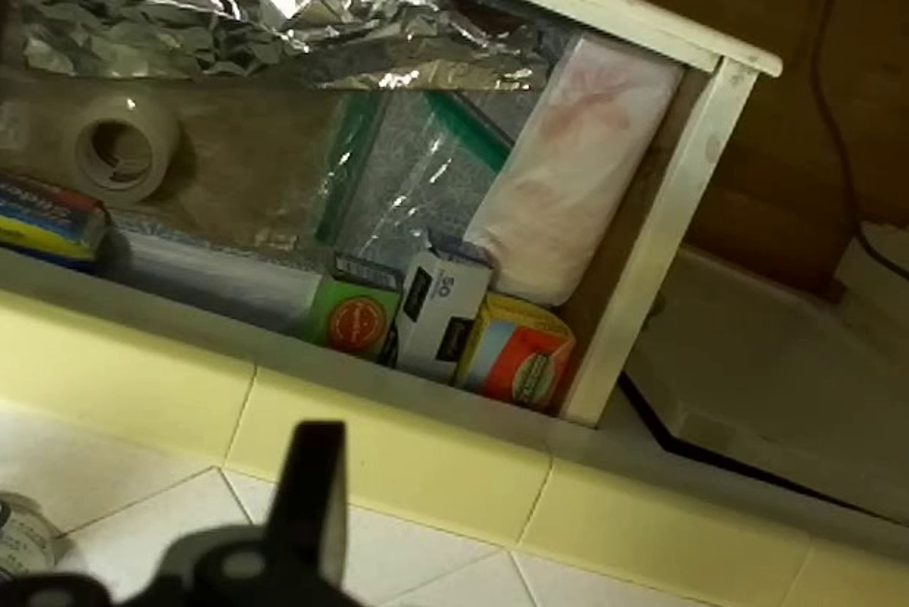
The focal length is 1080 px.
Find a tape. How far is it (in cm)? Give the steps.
Pixel: (128, 130)
Opposite edges: (124, 93), (124, 205)
Apparent size = 205 - 93 = 112 px
Actual size ≈ 6.3 cm
Distance = focal length · actual size / apparent size = 1080 · 6.3 / 112 = 60.8 cm
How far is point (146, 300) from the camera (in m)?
0.559
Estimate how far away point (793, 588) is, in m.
0.580
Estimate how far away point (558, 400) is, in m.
0.667
